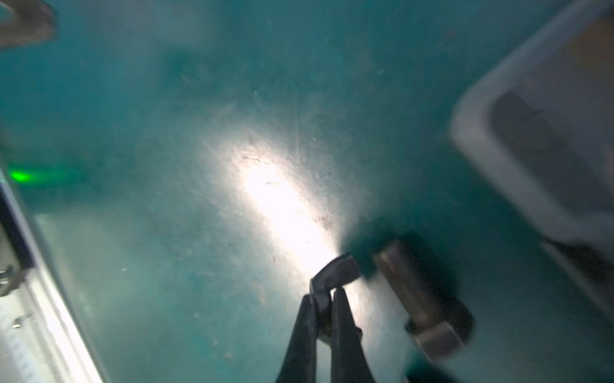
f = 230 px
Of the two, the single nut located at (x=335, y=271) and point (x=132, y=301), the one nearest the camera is the single nut located at (x=335, y=271).
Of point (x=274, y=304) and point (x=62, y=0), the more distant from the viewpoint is point (x=62, y=0).
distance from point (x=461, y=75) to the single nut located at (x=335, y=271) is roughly 9.0 cm
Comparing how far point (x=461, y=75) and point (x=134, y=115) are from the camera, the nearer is point (x=461, y=75).
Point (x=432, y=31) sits 9.3 cm from the camera.
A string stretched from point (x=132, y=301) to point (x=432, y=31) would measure 25.2 cm.
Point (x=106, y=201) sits 18.1 cm from the camera.
